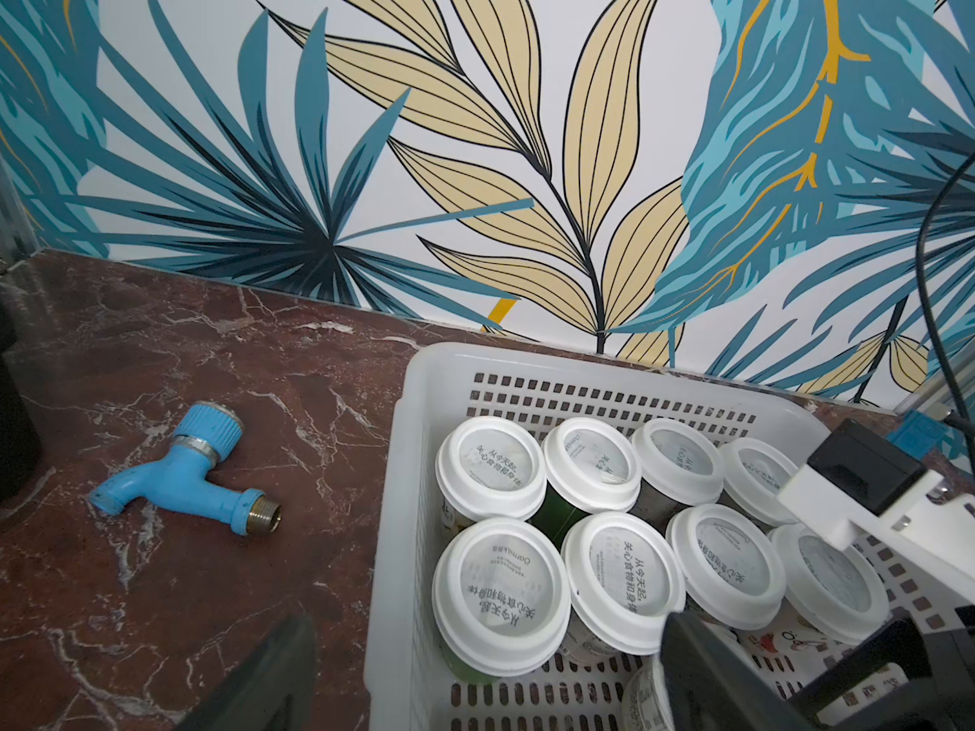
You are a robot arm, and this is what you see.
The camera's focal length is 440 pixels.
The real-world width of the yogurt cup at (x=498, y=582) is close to 2.7in.
